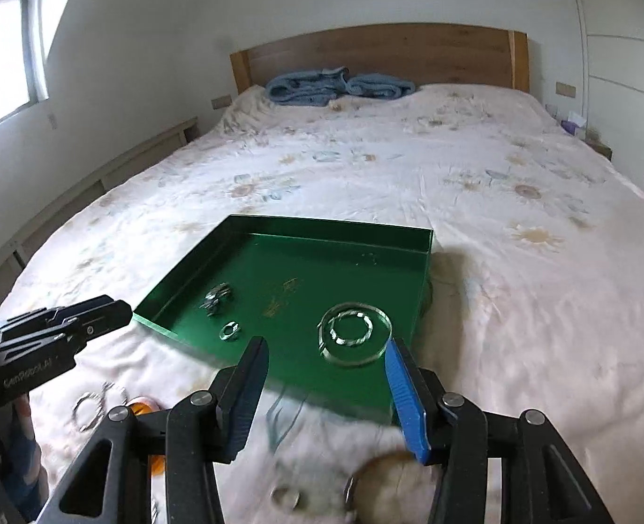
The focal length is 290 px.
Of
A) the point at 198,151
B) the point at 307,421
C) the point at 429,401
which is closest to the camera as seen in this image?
the point at 429,401

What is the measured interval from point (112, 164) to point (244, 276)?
1.553 meters

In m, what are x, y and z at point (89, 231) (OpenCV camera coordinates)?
(-0.653, -0.090, 0.615)

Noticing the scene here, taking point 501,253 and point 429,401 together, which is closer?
point 429,401

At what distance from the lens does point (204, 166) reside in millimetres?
857

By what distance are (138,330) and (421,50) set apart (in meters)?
1.770

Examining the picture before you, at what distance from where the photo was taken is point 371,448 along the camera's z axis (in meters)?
0.174

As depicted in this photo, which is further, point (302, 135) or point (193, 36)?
point (193, 36)

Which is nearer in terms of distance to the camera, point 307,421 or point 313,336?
point 307,421

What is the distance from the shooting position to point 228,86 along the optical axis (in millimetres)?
1690

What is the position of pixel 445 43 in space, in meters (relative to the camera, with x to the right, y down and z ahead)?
(0.685, -1.233, 1.174)

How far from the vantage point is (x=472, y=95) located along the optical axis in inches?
40.89

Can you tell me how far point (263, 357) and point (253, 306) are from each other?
8.23 inches

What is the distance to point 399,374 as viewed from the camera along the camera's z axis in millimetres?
95

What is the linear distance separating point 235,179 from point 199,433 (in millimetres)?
676

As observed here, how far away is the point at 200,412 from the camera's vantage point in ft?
0.224

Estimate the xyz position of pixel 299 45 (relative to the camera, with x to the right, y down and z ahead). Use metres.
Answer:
(-0.140, -1.318, 1.398)

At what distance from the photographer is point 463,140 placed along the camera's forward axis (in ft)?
2.244

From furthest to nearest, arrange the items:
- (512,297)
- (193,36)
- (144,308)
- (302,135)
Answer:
1. (193,36)
2. (302,135)
3. (144,308)
4. (512,297)

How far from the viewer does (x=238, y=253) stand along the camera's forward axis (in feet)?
1.318

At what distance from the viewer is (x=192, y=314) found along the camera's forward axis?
1.031 ft

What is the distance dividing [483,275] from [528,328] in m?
0.084

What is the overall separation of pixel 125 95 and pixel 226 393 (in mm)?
1947
